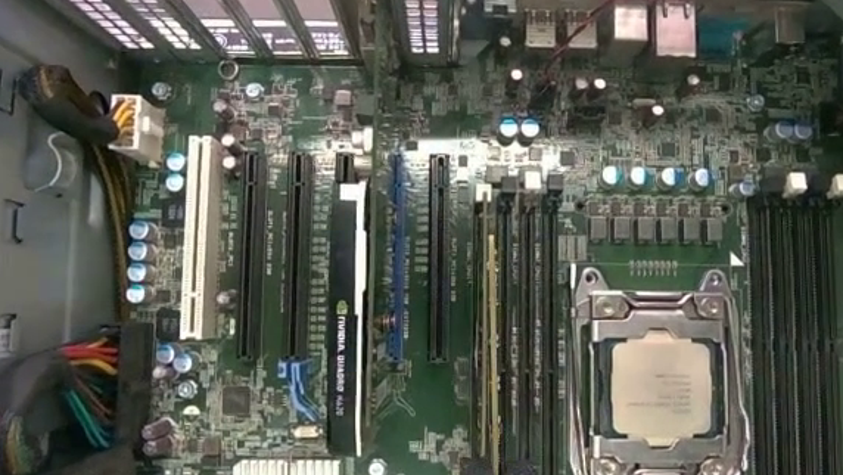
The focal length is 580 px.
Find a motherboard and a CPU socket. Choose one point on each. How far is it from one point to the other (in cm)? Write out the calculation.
Motherboard: pixel (408, 276), depth: about 25.7 cm
CPU socket: pixel (655, 390), depth: about 24.9 cm
Difference in the image plane: about 11.6 cm
Depth difference = 25.7 - 24.9 = 0.8 cm
Distance = sqrt(difference in the image plane^2 + depth difference^2) = sqrt(11.6^2 + 0.8^2) = 11.6 cm
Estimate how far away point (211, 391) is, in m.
0.251
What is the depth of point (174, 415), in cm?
25.0
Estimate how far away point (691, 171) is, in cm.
26.1
